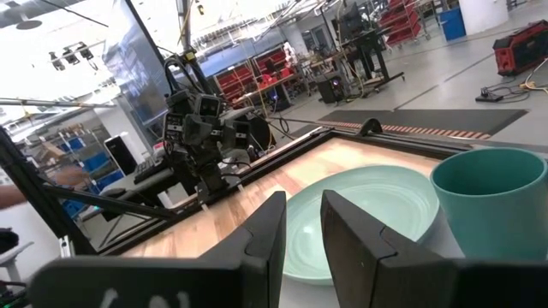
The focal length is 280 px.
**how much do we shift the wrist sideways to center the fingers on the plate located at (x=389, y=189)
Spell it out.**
right sixteen centimetres

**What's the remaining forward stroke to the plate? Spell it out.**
twenty-nine centimetres

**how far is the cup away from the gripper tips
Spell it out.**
twenty-four centimetres

